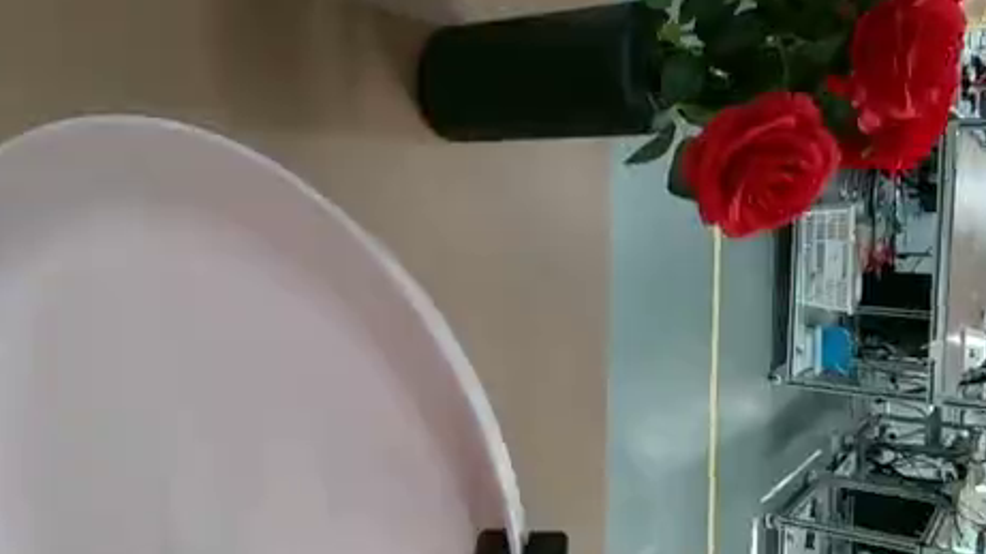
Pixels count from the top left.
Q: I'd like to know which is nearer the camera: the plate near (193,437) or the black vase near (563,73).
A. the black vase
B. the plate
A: B
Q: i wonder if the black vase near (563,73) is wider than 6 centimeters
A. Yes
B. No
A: A
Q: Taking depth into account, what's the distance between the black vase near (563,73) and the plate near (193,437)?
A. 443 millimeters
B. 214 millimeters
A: A
